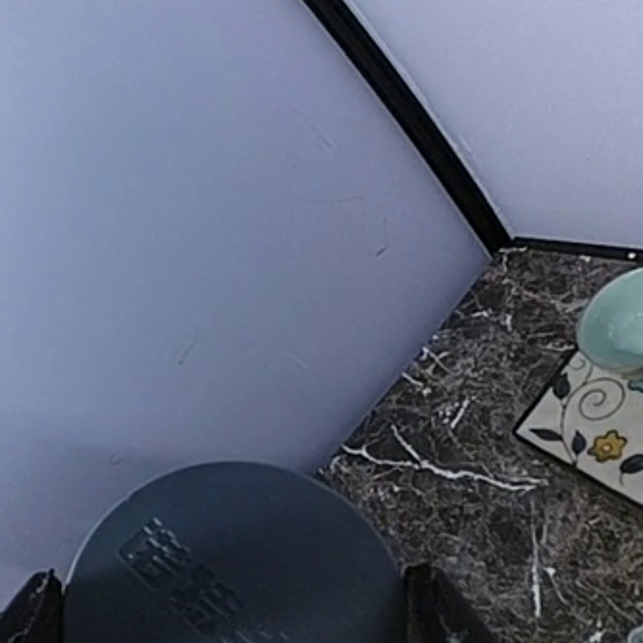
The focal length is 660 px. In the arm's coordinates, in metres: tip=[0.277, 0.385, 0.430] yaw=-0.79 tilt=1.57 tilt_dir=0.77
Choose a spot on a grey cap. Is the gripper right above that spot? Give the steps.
Grey cap: pixel (231, 607)
Where the gripper would land: (234, 606)
Error right in the image ≈ 0.006 m
Error up in the image ≈ -0.007 m
Image right, in the arm's axes = (cos(yaw), sin(yaw)) = (cos(-0.79), sin(-0.79)) = (0.704, -0.710)
Image up, in the arm's axes = (-sin(yaw), cos(yaw)) = (0.710, 0.704)
Move = error right * image right + error up * image up = 0.006 * (0.704, -0.710) + (-0.007) * (0.710, 0.704) = (-0.001, -0.009) m
Goal = tip + move = (0.277, 0.385) + (-0.001, -0.009) = (0.276, 0.376) m
Distance to move = sqrt((-0.001)^2 + (-0.009)^2) = 0.009 m
Lined up (within 0.02 m)? 0.009 < 0.02, so yes
